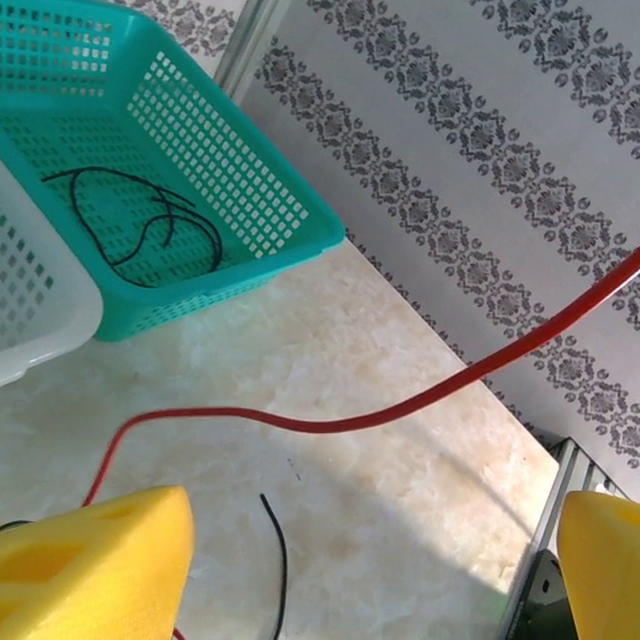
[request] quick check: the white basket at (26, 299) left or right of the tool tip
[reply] Left.
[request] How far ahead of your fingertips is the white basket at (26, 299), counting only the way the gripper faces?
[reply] 225 millimetres.
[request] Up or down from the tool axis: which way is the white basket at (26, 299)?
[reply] Down.
